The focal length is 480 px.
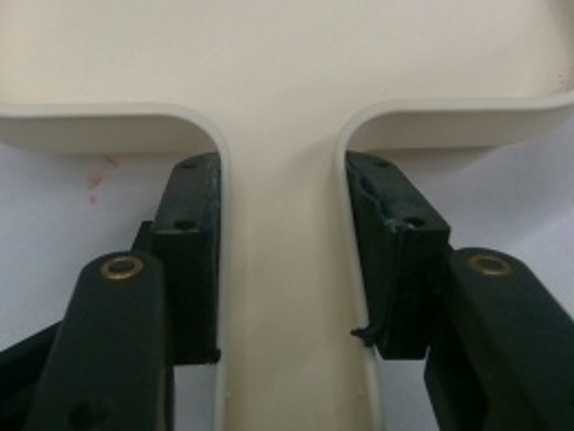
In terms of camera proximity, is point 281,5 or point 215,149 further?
point 281,5

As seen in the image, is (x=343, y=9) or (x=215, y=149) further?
(x=343, y=9)

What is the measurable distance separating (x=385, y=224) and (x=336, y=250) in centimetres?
2.7

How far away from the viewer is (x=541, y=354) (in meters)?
0.06

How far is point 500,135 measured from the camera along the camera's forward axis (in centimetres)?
11.5

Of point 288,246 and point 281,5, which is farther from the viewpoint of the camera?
point 281,5

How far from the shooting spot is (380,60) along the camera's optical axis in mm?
124

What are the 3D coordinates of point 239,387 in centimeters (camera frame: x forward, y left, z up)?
(9.3, 0.9, -3.4)

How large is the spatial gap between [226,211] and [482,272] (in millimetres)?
50

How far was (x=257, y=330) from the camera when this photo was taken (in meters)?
0.10

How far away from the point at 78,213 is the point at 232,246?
2.41 inches

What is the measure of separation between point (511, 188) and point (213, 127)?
0.288 ft

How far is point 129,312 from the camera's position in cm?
6.1

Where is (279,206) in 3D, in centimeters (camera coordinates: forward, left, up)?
(10.9, 0.2, 0.2)

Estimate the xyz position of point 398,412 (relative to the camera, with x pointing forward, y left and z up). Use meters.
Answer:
(0.120, -0.028, -0.049)

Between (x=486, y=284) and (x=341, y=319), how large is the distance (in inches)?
1.48

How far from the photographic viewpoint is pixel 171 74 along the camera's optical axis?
0.12 m

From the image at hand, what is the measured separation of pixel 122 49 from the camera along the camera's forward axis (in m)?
0.12

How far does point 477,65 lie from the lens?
0.12m

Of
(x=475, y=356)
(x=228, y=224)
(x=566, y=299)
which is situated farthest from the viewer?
(x=566, y=299)

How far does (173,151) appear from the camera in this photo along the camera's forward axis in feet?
0.38

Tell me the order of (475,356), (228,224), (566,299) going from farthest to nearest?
(566,299) → (228,224) → (475,356)

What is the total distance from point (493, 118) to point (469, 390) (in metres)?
0.06
